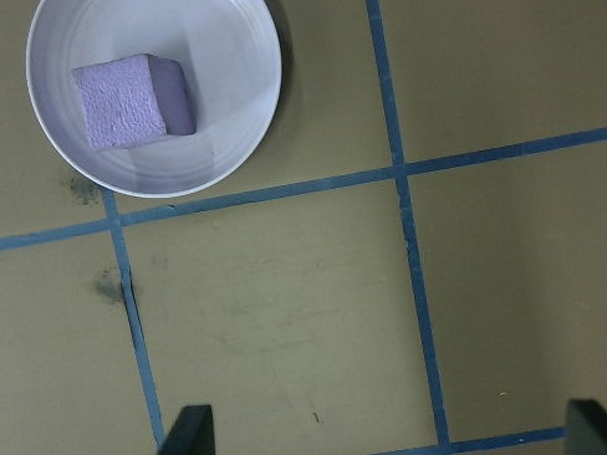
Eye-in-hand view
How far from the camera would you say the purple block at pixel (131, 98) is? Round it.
41 centimetres, roughly.
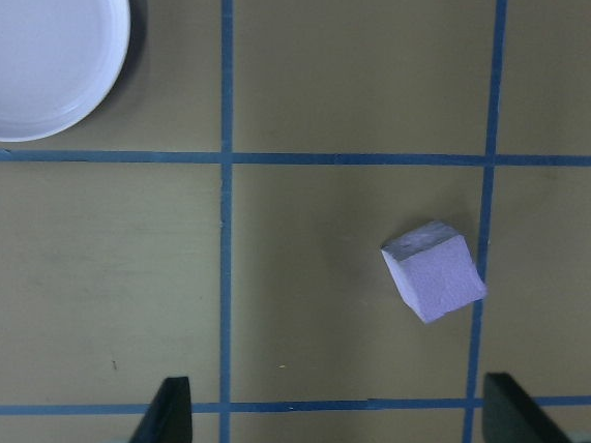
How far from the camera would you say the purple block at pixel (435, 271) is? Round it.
38 centimetres, roughly.
